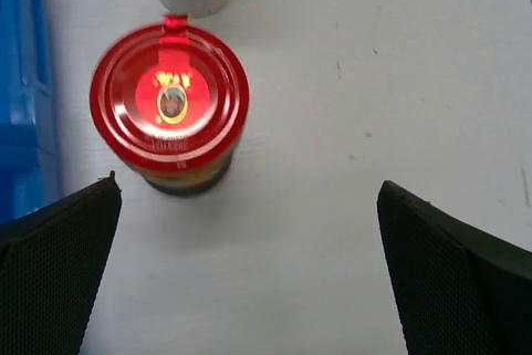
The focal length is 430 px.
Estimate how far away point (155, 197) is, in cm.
30.0
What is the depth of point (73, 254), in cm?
11.6
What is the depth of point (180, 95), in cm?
17.9
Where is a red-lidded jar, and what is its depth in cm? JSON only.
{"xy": [170, 85], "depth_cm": 17.9}
